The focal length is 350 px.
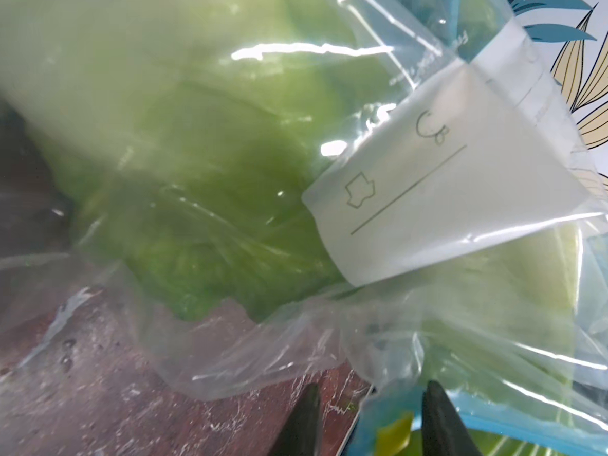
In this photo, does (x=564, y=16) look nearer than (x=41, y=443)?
No

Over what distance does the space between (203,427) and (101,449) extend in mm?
63

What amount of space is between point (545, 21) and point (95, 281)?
63.9 centimetres

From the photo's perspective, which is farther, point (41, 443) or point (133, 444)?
point (133, 444)

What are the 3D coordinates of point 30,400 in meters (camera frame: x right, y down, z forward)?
(-0.094, 0.056, 0.149)

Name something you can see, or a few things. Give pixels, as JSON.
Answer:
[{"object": "chinese cabbages", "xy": [146, 79]}]

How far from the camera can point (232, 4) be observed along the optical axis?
0.243 ft

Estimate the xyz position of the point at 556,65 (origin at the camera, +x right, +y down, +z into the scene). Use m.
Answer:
(0.404, -0.243, 0.470)

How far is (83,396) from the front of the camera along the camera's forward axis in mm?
165

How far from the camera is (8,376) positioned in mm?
142

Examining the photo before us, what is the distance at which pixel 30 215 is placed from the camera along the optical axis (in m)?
0.14

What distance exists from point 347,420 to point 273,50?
0.46 metres

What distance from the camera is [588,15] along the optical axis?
16.85 inches

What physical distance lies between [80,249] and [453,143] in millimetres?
140

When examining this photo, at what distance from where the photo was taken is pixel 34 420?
15.1cm

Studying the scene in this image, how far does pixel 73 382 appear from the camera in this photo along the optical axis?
0.16 metres

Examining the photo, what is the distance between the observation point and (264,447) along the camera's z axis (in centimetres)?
29.1

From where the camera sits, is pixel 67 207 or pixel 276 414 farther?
pixel 276 414
